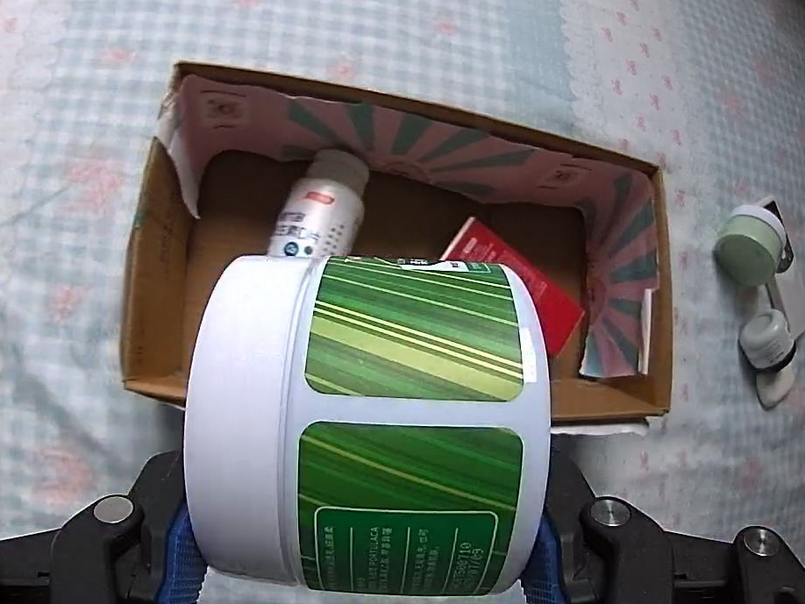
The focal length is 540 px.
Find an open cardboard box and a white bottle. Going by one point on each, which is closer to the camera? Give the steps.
Open cardboard box: at (154, 295), depth ~ 27.7 cm
White bottle: at (316, 217), depth ~ 32.2 cm
Compare the depths: 27.7 < 32.2
Closer: open cardboard box
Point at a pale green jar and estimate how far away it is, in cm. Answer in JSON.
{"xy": [751, 243], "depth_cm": 38.7}
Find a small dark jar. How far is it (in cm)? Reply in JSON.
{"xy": [769, 338], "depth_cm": 39.8}
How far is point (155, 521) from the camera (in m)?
0.081
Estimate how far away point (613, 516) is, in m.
0.077
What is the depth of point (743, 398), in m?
0.415
